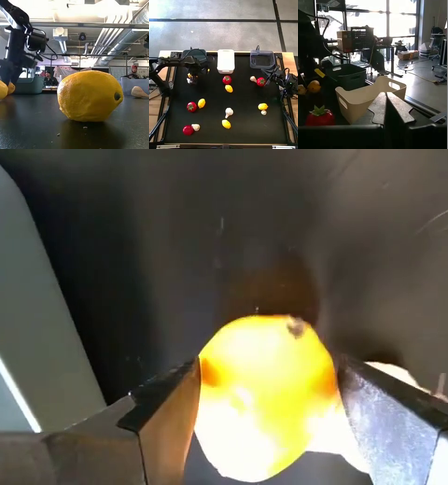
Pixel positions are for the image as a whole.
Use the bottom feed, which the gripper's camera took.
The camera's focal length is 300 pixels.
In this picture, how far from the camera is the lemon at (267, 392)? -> about 3.7 inches
